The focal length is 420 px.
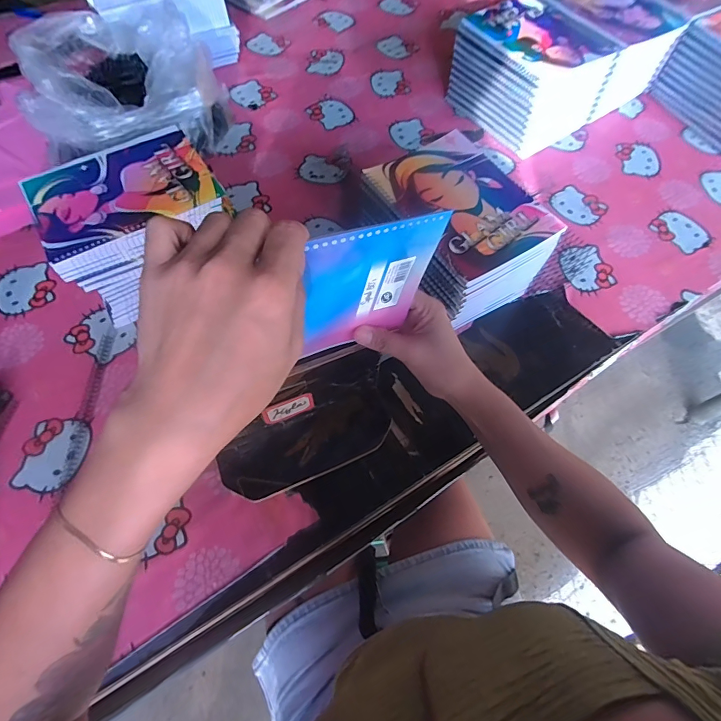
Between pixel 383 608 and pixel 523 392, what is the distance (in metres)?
0.327

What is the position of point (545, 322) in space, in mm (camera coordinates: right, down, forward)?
(250, -51, 568)

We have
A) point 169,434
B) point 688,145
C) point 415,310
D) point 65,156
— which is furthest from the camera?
point 688,145

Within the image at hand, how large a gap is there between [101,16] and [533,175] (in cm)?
75.0

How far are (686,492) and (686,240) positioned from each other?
45.01 inches

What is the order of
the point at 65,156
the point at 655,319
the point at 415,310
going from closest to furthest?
1. the point at 415,310
2. the point at 655,319
3. the point at 65,156

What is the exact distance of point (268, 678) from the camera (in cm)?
54.9

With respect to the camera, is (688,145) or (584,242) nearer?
(584,242)

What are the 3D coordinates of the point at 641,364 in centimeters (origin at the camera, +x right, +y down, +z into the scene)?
(107.3, 1.6, 160.0)

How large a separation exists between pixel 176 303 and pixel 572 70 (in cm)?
71.9

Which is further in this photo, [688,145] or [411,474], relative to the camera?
[688,145]

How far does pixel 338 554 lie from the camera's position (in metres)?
0.463

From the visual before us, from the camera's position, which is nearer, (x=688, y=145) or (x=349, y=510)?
(x=349, y=510)

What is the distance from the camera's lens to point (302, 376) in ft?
1.319

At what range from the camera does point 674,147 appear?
2.457ft

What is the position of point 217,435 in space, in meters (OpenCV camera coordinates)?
(-0.070, 0.037, 0.205)

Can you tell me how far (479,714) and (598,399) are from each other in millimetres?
1505

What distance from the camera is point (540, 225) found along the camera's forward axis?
0.476 meters

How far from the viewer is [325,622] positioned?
53.7 cm

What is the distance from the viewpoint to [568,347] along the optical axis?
0.554 meters

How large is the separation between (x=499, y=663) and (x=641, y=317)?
509 millimetres

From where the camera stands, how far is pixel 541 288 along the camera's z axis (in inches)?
22.53

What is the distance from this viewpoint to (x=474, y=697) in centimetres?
22.7
